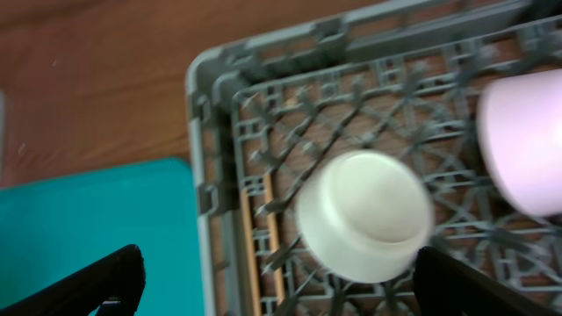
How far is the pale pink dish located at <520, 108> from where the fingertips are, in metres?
Around 0.213 metres

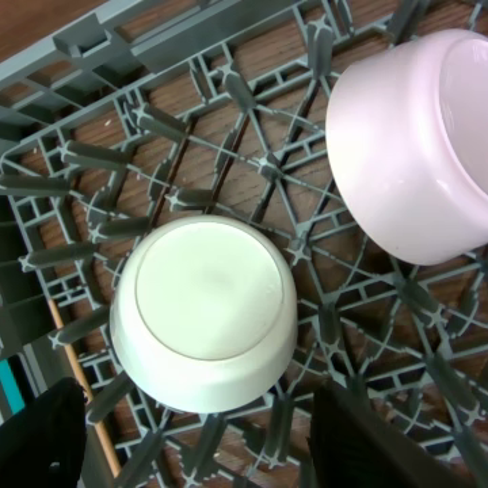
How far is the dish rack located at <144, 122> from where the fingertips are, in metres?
Around 0.189 metres

